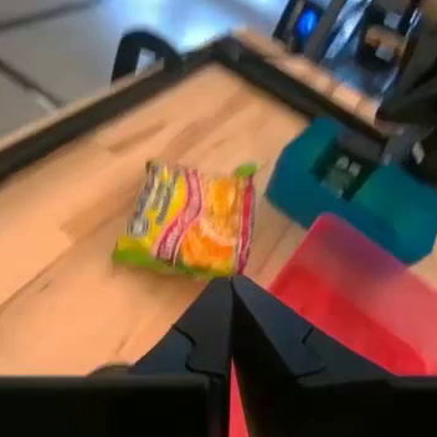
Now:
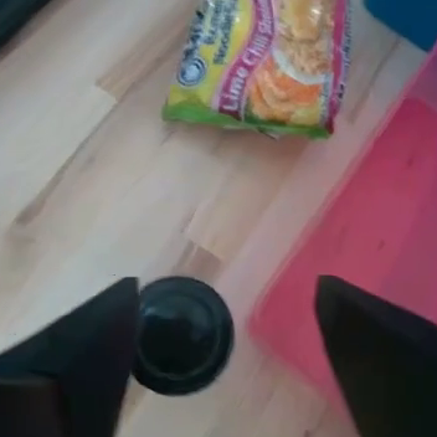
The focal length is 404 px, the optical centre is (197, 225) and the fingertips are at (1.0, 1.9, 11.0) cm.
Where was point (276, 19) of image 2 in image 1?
[202, 199]
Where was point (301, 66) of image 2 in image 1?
[219, 232]
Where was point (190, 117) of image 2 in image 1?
[134, 259]
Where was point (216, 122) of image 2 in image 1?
[154, 266]
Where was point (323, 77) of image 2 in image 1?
[235, 241]
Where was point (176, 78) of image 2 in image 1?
[126, 231]
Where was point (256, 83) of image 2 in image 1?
[186, 240]
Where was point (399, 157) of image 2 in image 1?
[294, 305]
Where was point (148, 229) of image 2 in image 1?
[88, 347]
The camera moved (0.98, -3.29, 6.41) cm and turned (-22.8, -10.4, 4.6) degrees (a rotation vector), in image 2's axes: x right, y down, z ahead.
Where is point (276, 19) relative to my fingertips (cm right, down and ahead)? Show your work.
Match in image 1: (202, 199)
Lens distortion: small
With the camera's turn undone = (202, 199) rotated by (22.8, 10.4, -4.6) degrees = (273, 17)
Disparity in x = 273 - 276 = -3 px, too small to triangulate
Depth ≈ 27.5 cm
Right of the camera ≈ 5.4 cm
Down from the camera ≈ -14.2 cm
Offset = (right, down, depth) - fingertips = (5.4, -14.2, 27.5) - (1.0, 1.9, 11.0) = (4.4, -16.1, 16.5) cm
Between the fingers? no
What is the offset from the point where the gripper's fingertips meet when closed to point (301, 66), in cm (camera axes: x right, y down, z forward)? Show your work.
Match in image 1: (219, 232)
Lens distortion: small, but the parallax is too slight for a reliable depth
Depth ≈ 26.2 cm
Right of the camera = (x - centre x) × depth / focal length = (301 - 197) × 26.2 / 404 = 6.7 cm
Down from the camera = (y - centre y) × depth / focal length = (66 - 225) × 26.2 / 404 = -10.3 cm
Offset = (right, down, depth) - fingertips = (6.7, -10.3, 26.2) - (1.0, 1.9, 11.0) = (5.7, -12.2, 15.2) cm
Between the fingers? no
